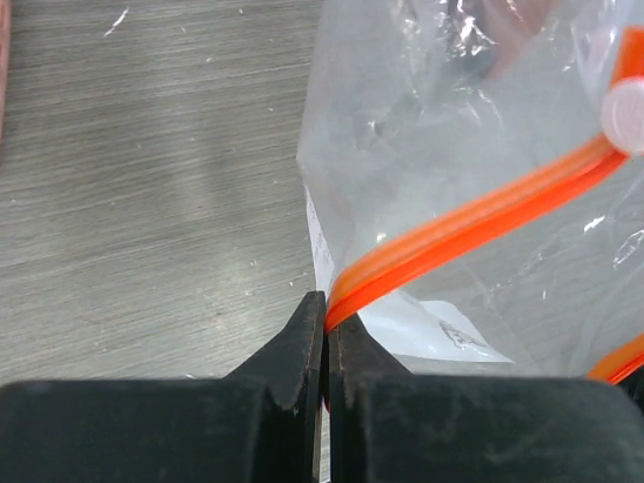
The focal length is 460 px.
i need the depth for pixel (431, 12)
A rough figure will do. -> 37 centimetres
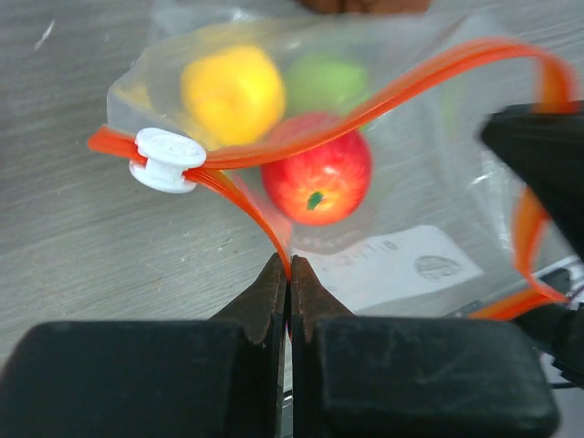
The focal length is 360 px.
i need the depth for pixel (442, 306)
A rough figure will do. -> 44 centimetres
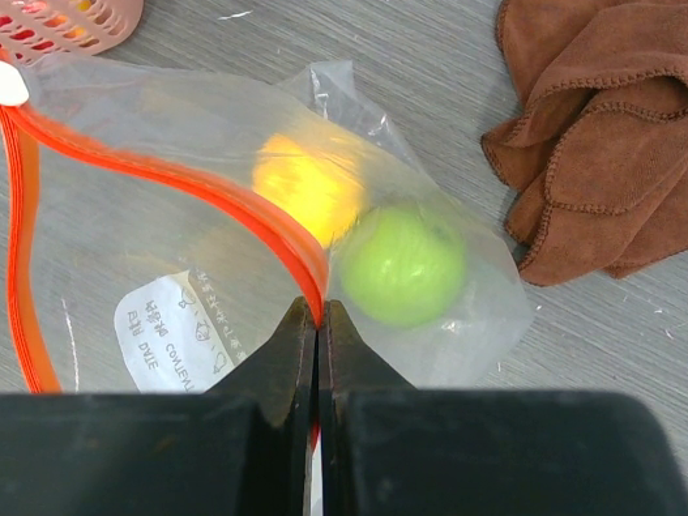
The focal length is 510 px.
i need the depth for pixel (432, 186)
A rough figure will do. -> 37 centimetres
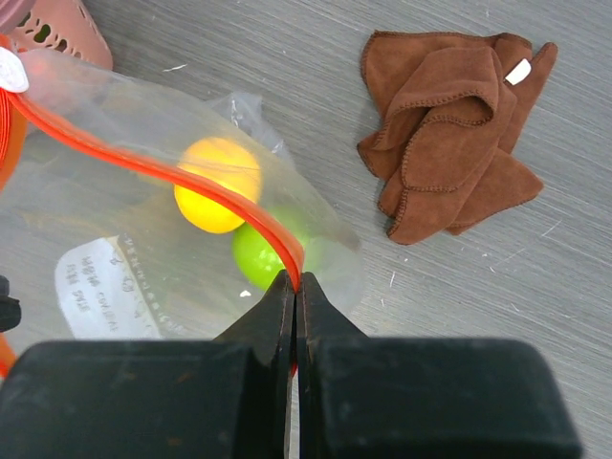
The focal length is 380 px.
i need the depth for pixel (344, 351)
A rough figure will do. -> 3 centimetres
